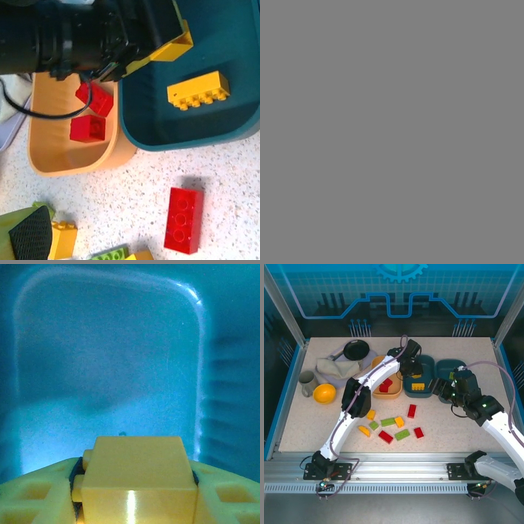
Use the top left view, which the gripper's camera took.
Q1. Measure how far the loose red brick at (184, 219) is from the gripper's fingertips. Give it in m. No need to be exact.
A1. Distance is 0.23 m.

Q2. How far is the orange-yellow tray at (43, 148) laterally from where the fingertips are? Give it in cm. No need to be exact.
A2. 16 cm left.

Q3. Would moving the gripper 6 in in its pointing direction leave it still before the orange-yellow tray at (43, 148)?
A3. yes

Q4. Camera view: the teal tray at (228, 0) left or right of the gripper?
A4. right

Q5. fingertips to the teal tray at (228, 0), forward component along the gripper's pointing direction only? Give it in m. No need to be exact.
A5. About 0.32 m.

